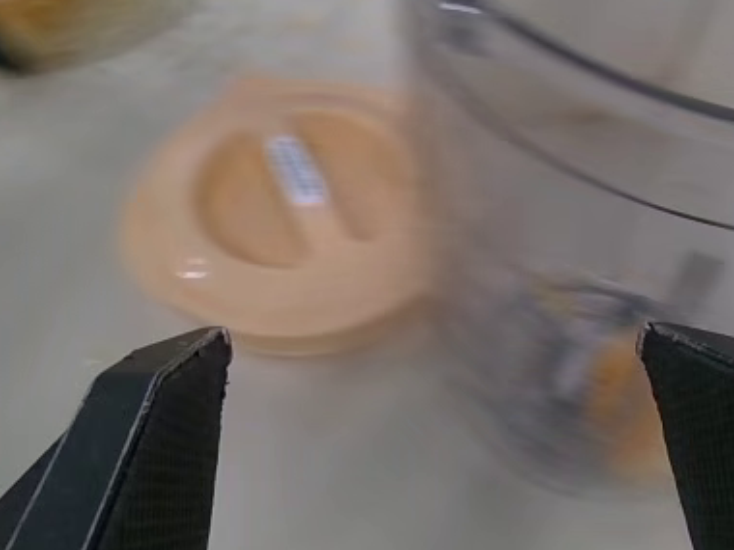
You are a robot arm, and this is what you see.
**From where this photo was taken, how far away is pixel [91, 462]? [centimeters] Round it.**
6 cm

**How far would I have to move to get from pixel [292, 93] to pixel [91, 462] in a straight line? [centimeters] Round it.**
27 cm

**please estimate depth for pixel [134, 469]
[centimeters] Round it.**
6 cm

